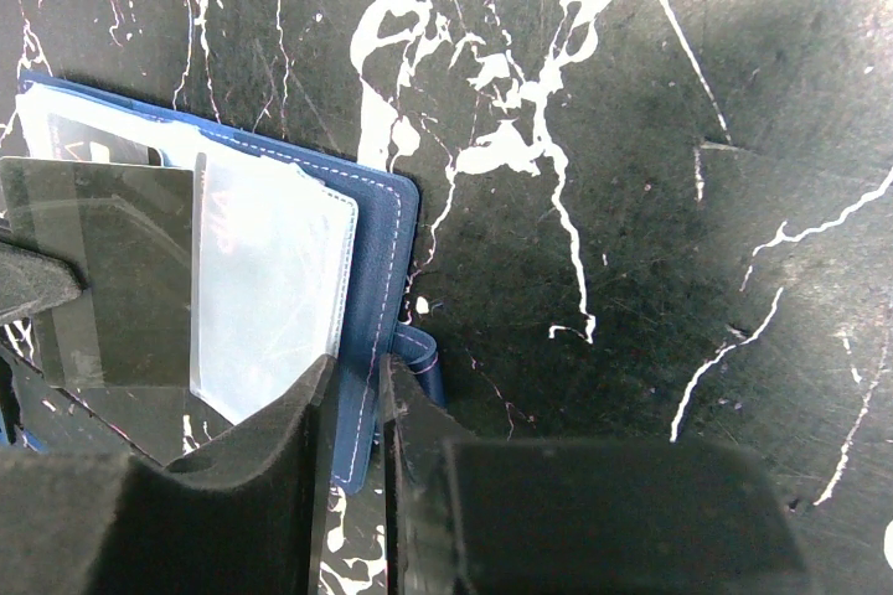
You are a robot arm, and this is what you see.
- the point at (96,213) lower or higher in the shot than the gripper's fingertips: higher
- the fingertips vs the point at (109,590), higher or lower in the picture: higher
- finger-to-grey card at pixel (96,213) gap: 0.09 meters
